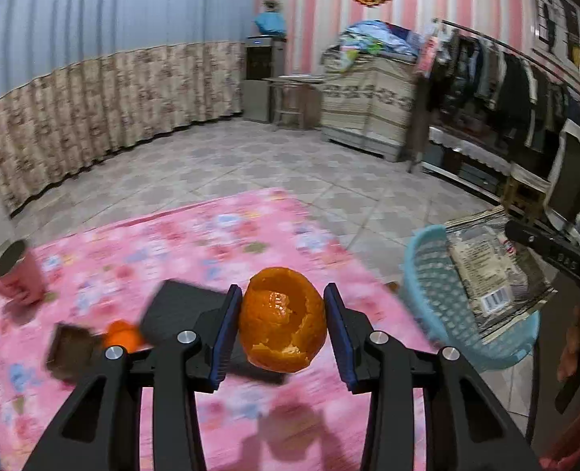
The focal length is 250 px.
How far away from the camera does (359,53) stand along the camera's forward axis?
1526 millimetres

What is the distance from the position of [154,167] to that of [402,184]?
1.804 metres

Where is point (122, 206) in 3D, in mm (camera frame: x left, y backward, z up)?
(959, -1189, 160)

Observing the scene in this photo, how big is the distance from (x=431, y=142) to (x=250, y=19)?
2.438m

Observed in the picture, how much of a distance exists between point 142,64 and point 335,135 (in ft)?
6.298

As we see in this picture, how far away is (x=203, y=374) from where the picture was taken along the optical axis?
58 millimetres

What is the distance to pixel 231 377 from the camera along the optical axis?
0.188 meters

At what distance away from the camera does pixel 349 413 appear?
0.544ft

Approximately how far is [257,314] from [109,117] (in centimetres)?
238.2

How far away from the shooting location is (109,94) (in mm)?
1441

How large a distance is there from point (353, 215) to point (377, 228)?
0.475 ft

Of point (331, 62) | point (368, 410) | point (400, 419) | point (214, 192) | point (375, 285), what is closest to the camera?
point (400, 419)

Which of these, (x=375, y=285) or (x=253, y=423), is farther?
(x=375, y=285)

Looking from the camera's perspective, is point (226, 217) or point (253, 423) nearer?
point (253, 423)

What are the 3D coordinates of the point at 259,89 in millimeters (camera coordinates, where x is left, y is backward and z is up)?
(322, -2389, 1610)

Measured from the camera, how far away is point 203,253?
0.302m

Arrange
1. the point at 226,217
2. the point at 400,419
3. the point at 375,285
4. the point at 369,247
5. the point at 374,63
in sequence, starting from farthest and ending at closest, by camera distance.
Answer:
the point at 374,63 > the point at 369,247 > the point at 226,217 > the point at 375,285 > the point at 400,419

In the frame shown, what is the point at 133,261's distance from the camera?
279 millimetres

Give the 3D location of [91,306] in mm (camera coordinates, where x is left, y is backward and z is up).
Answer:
(233, -214, -86)

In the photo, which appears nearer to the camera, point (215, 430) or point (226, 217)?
point (215, 430)

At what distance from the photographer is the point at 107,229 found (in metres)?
0.319

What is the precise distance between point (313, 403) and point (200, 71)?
9.275 feet

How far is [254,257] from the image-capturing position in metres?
0.304
